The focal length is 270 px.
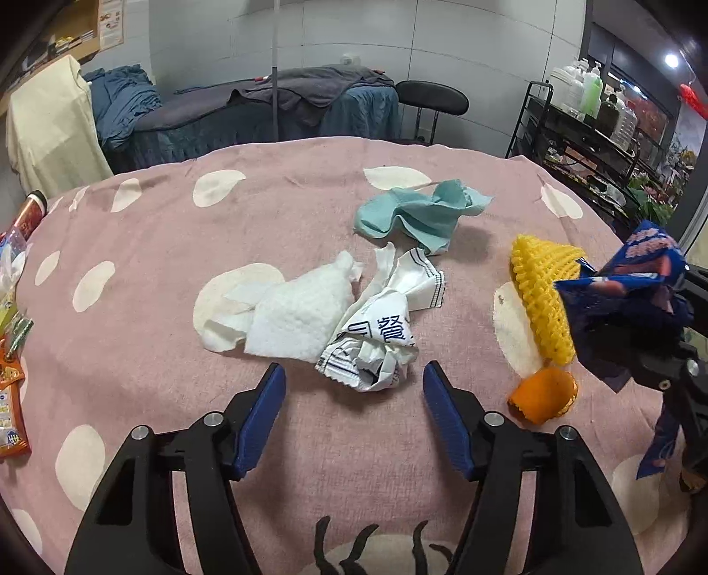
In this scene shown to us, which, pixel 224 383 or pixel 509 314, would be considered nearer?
pixel 224 383

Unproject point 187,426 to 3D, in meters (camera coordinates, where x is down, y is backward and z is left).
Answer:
(0.069, -0.113, 0.090)

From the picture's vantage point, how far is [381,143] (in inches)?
12.38

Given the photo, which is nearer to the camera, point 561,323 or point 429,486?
point 429,486

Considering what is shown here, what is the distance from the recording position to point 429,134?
104.6 cm

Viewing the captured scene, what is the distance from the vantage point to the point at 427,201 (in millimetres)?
172

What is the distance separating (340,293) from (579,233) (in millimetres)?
254

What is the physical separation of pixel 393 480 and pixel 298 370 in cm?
7.2

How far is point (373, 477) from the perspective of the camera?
0.10 m

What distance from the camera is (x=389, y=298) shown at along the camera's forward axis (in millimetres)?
124

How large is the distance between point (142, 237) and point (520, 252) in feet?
1.16

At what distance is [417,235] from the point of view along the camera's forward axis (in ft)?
0.56

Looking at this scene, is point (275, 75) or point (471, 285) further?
point (275, 75)

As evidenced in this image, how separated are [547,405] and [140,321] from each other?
0.915ft

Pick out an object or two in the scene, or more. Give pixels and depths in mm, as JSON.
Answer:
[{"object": "crumpled printed white wrapper", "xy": [376, 345], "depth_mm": 117}, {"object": "teal cloth wad", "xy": [416, 212], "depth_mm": 171}, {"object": "black chair", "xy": [434, 102], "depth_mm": 881}, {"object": "white tissue", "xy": [291, 319], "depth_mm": 123}, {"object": "orange peel", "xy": [544, 393], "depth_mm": 122}, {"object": "pink dotted cloth", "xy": [309, 442], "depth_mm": 112}]

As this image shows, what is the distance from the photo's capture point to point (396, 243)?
18.9 cm

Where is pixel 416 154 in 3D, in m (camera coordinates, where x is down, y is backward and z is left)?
(-0.174, -0.293, -0.074)

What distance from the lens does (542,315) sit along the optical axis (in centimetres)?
15.3
